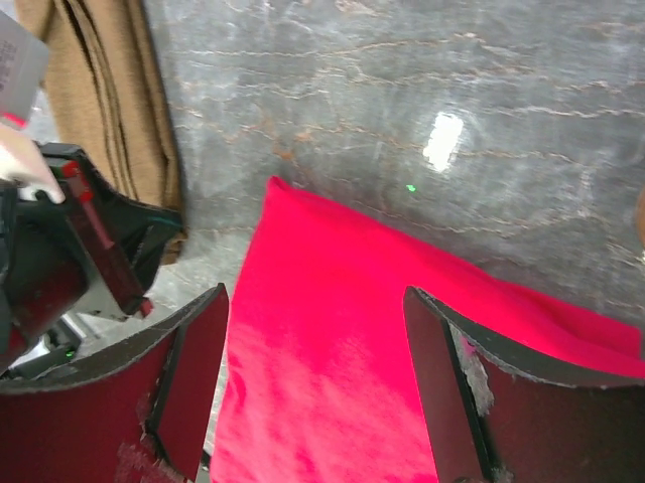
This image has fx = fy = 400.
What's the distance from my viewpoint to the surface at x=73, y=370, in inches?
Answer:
About 3.0 inches from the camera.
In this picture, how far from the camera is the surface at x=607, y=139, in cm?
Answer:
Close to 14.6 centimeters.
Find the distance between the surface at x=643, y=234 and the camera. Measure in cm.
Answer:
The surface at x=643, y=234 sits about 14.5 centimeters away.
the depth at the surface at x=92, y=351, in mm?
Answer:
Estimated at 466 millimeters.
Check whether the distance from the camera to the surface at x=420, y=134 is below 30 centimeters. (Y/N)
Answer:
Y
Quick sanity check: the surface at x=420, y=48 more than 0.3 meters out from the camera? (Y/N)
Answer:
N
